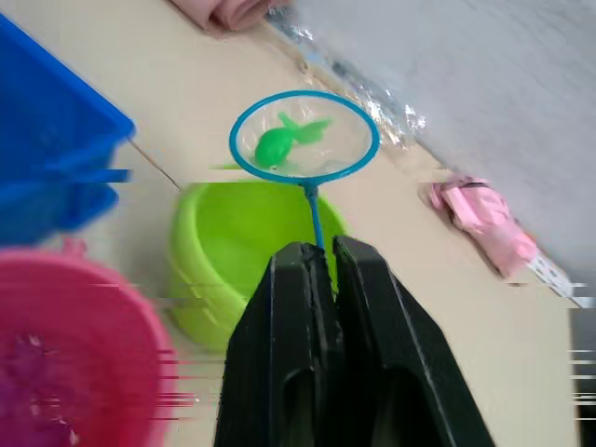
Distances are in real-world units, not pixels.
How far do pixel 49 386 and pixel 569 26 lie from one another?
704 mm

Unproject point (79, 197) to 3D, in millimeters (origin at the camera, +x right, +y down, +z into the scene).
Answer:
(-146, -15, 241)

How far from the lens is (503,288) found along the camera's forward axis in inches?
19.47

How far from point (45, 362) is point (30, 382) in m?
0.010

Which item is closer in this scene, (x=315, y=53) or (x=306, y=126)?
(x=306, y=126)

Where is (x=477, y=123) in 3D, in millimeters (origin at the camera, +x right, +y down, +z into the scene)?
(306, -167, 620)

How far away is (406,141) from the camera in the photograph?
57.7 cm

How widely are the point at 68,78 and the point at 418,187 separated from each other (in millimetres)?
447

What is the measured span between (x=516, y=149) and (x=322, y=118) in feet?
1.804

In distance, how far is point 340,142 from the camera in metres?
0.193

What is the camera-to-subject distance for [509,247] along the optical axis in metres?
0.519

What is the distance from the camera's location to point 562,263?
0.603m

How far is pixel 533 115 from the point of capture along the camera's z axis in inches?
22.72

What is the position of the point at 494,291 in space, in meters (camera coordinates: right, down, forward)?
(0.262, 0.094, 0.482)

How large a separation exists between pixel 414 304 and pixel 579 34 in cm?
64.6

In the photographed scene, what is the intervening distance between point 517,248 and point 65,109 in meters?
0.559

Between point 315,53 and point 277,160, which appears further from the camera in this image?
point 315,53

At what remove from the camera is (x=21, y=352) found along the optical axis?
0.180 m

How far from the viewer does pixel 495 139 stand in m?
0.620

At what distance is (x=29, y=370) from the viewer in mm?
180
